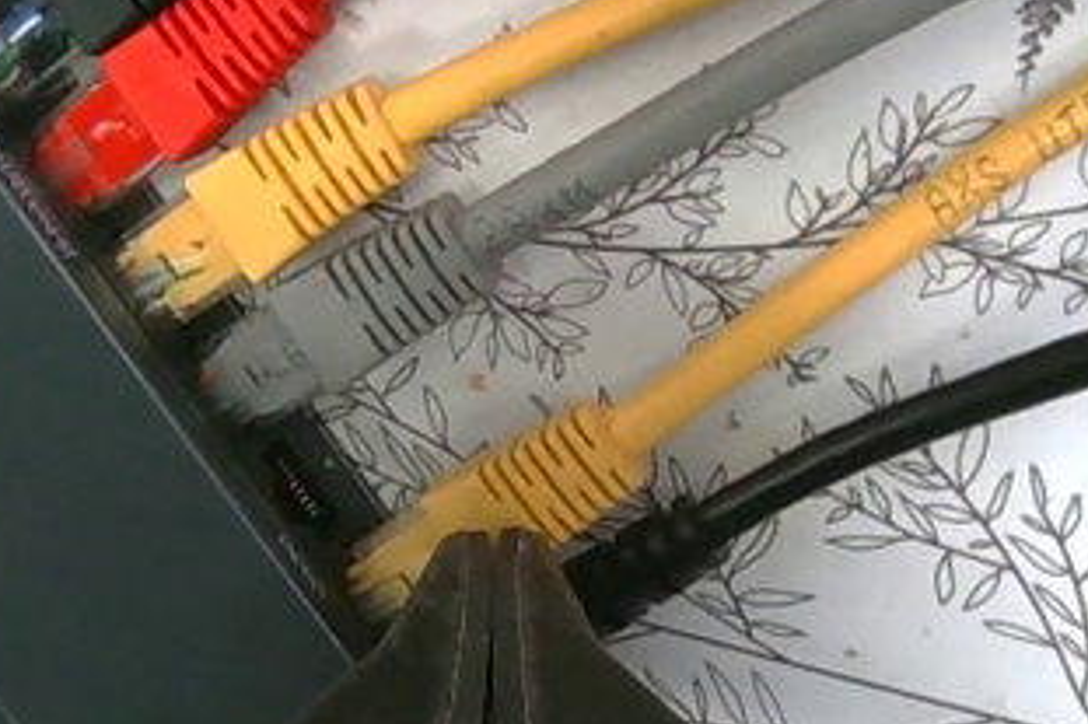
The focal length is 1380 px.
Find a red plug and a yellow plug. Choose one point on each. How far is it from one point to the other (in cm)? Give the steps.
Red plug: pixel (183, 75), depth: about 14.0 cm
Yellow plug: pixel (564, 473), depth: about 14.8 cm
Offset in the image plane: about 5.7 cm
Depth offset = 14.8 - 14.0 = 0.8 cm
Distance = sqrt(offset in the image plane^2 + depth offset^2) = sqrt(5.7^2 + 0.8^2) = 5.8 cm
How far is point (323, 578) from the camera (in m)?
0.151
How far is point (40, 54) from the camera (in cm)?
14.5
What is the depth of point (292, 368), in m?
0.148
